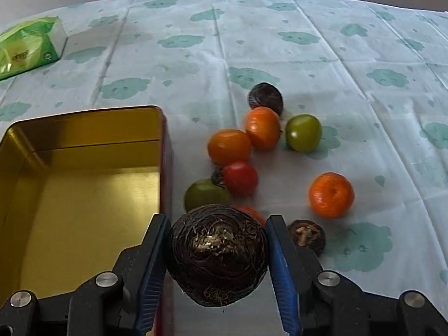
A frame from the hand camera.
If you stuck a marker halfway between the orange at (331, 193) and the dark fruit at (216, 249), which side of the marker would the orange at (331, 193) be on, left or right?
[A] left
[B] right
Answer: B
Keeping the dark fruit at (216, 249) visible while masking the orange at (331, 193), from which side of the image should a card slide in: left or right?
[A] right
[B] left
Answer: A
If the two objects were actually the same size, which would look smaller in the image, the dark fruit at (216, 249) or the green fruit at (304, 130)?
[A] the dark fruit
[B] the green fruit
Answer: B
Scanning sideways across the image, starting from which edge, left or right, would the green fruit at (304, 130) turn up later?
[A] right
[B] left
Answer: B
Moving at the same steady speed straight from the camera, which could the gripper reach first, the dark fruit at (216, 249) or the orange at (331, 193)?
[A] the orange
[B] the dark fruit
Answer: B
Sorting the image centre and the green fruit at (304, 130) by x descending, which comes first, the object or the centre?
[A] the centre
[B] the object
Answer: B
